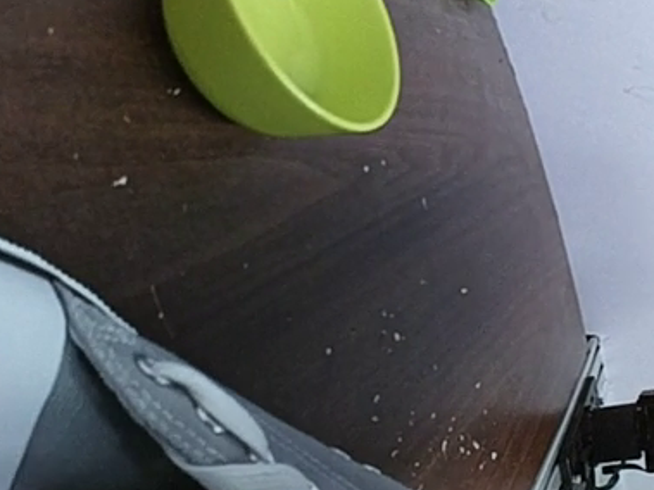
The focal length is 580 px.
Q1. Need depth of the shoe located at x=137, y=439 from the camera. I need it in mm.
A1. 110

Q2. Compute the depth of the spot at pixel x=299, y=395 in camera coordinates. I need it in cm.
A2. 23

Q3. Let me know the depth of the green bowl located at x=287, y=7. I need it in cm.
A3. 25

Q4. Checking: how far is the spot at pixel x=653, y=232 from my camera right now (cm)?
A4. 67

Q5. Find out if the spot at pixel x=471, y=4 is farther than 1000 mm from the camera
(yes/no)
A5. No.

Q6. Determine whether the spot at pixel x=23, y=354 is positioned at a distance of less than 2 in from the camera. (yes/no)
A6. No.

